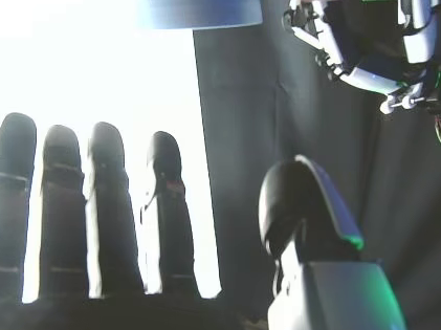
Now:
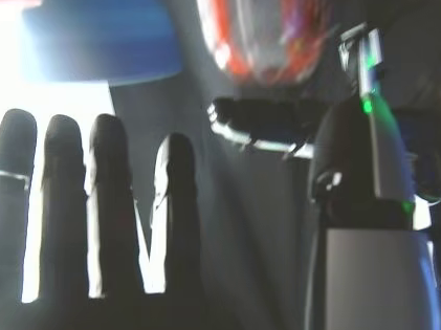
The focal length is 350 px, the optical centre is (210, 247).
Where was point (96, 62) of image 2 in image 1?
[187, 11]
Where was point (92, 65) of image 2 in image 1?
[184, 14]
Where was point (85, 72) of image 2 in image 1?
[178, 21]
